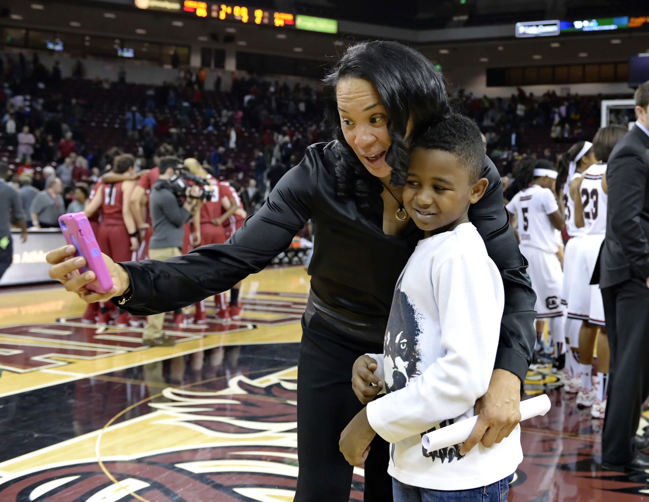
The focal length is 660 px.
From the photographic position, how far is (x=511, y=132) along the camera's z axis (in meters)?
24.4

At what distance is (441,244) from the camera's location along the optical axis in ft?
4.55

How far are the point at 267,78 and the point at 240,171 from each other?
10475 millimetres

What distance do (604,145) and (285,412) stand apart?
2624mm

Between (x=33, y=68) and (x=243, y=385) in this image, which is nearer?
(x=243, y=385)

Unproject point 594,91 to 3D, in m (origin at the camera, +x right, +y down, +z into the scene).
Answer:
(11.13, -6.57, 27.19)

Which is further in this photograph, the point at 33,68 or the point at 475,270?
the point at 33,68

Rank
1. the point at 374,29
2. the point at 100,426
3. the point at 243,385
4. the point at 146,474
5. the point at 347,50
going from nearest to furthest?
the point at 347,50 → the point at 146,474 → the point at 100,426 → the point at 243,385 → the point at 374,29

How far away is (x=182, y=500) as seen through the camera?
9.46 feet

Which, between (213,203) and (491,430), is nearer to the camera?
(491,430)

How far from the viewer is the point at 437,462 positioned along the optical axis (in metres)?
1.37

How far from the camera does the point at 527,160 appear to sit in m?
5.66

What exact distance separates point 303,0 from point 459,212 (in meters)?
27.1

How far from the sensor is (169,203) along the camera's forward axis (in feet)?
21.1

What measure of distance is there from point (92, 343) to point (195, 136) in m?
16.4

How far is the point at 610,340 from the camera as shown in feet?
11.4

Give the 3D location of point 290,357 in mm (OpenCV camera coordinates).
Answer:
(-298, 932, 5781)

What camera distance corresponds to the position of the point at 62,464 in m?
3.27

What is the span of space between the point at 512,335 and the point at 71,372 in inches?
175

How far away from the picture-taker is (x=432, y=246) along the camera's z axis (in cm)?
142

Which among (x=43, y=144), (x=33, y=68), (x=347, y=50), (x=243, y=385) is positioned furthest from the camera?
(x=33, y=68)

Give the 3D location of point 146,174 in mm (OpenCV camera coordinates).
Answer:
(-1936, -832, 7199)

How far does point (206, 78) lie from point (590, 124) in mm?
14633
